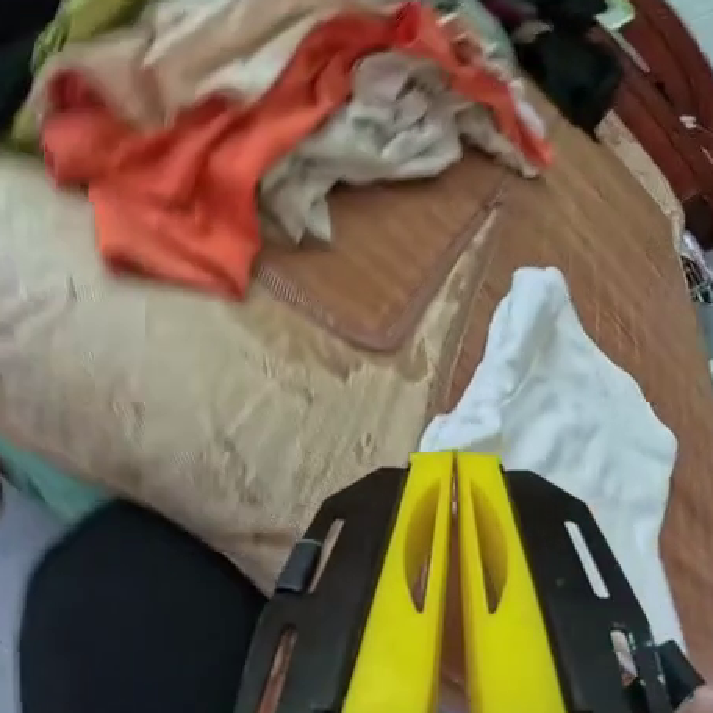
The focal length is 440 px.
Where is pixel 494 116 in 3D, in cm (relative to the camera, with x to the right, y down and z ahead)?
(20.5, -40.8, 67.1)

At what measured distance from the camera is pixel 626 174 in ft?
5.949

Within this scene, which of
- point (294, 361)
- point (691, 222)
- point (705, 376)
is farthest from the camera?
point (691, 222)

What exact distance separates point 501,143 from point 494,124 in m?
0.040

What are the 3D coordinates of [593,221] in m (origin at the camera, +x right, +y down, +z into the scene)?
(0.565, -0.366, 0.994)

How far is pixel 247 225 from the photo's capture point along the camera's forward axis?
0.321 metres

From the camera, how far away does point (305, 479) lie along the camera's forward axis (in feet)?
0.771

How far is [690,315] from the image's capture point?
1.289 meters

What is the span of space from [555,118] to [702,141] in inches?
53.63

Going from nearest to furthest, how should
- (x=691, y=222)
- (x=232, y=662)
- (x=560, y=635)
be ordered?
(x=560, y=635), (x=232, y=662), (x=691, y=222)

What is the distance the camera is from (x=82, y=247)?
0.245 m

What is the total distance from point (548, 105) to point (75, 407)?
176.9 centimetres

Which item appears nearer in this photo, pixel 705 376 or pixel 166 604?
pixel 166 604

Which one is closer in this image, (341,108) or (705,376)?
(341,108)

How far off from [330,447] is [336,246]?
0.720 ft

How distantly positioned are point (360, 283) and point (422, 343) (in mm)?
78

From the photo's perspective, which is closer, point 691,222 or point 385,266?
point 385,266

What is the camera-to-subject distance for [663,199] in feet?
6.475

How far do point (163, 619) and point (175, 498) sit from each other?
6.5cm

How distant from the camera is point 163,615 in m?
0.199

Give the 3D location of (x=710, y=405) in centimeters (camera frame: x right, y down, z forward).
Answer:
(95.8, 8.5, 95.1)

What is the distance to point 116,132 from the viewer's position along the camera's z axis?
0.295 meters

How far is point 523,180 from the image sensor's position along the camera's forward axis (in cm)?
80.5
